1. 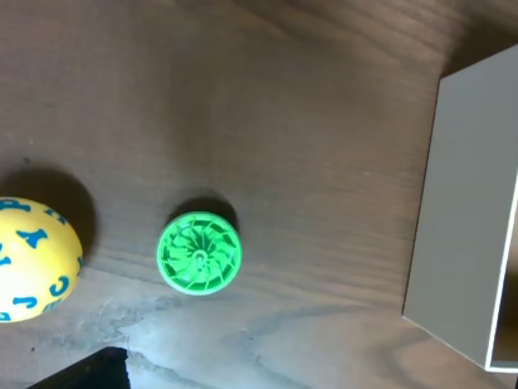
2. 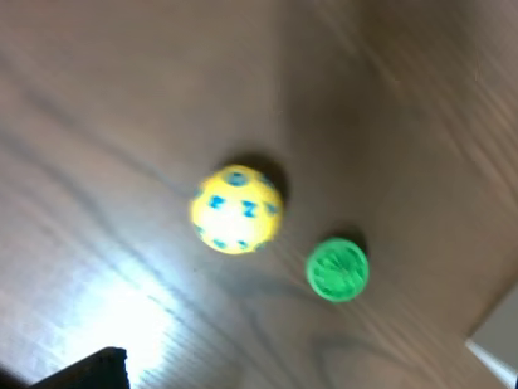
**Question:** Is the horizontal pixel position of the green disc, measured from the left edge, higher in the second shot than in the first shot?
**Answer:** yes

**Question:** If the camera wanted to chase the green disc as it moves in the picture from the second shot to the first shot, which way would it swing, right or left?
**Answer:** left

